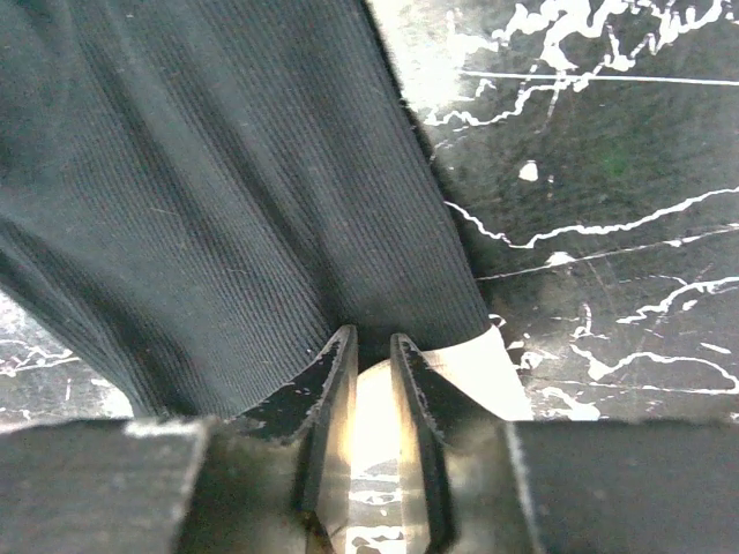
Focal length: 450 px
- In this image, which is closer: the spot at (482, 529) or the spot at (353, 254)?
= spot at (482, 529)
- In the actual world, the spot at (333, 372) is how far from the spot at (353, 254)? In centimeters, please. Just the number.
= 4
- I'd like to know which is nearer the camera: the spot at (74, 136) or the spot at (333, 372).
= spot at (333, 372)
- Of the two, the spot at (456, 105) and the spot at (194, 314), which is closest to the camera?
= spot at (456, 105)
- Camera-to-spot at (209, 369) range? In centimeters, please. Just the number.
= 17
